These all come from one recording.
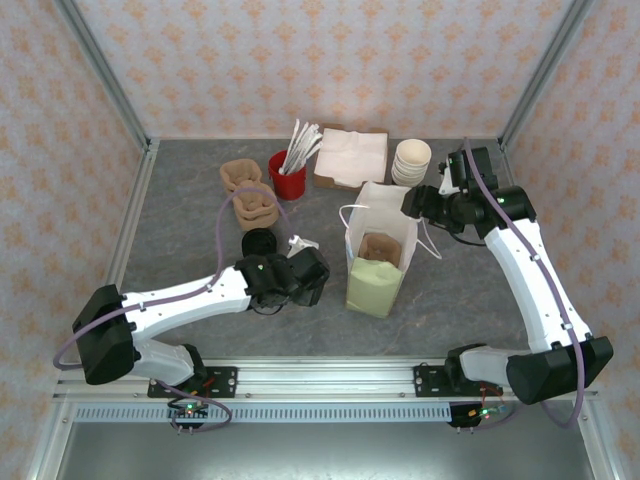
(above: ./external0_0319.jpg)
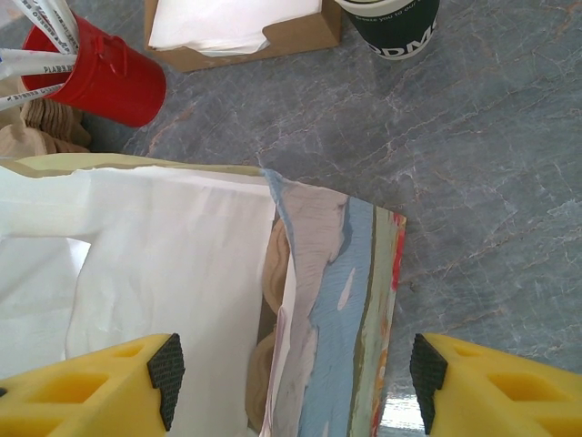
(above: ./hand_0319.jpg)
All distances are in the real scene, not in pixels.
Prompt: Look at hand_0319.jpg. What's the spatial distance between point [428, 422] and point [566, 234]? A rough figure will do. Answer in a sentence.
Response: It comes to 26cm.

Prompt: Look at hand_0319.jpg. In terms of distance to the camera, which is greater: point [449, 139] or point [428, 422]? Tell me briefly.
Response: Point [449, 139], by depth.

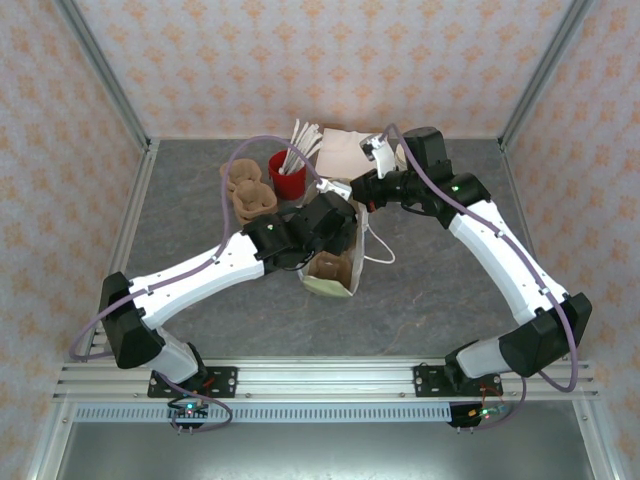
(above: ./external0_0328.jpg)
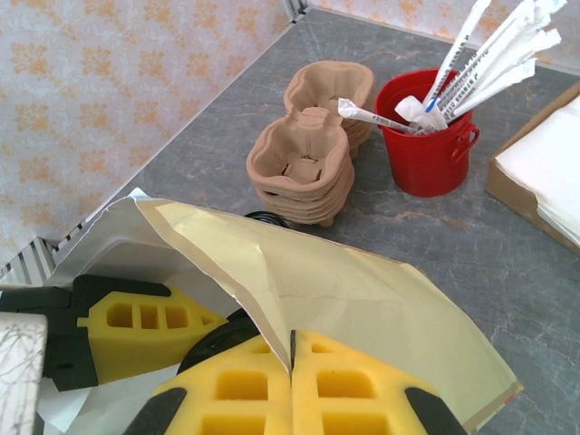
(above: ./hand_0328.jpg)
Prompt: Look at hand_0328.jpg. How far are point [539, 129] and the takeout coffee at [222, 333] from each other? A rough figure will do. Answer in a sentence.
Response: The distance is about 39cm.

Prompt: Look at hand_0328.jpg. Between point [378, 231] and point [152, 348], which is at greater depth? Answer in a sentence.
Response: That's point [378, 231].

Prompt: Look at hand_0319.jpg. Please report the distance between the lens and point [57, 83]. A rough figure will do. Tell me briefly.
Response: Maybe 40cm.

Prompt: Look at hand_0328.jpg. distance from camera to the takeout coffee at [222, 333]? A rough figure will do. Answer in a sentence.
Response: Its depth is about 15cm.

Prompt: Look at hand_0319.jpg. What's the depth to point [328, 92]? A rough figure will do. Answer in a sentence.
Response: That's 36cm.

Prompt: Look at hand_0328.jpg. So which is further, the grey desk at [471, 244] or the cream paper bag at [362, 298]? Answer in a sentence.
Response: That's the grey desk.

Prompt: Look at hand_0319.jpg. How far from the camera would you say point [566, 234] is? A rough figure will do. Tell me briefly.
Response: About 27cm from the camera.

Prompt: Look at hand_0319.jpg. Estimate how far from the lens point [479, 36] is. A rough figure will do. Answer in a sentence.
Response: Point [479, 36] sits about 31cm away.

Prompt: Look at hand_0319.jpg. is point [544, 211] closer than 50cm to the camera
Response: yes

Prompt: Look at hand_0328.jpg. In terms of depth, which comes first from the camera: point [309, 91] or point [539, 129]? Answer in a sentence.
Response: Point [539, 129] is closer to the camera.

